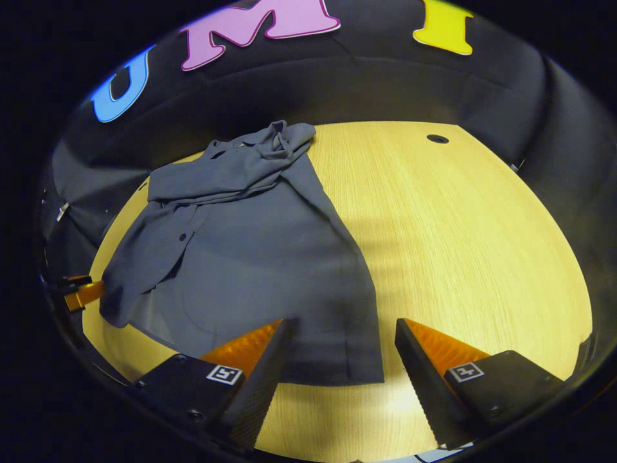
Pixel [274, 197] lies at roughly 30.6cm from the camera.
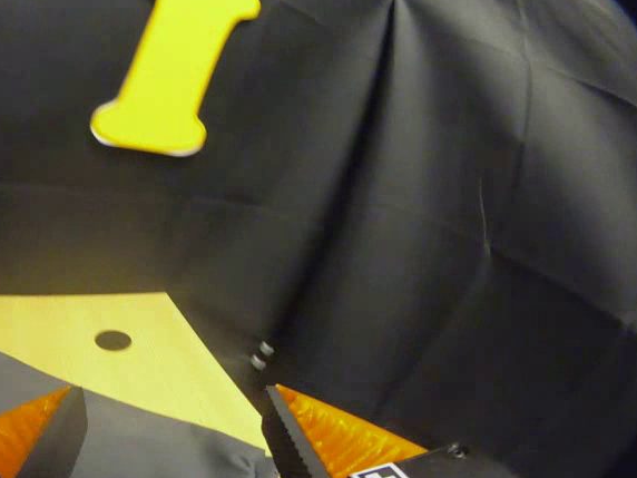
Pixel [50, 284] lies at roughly 43.8cm from the camera.
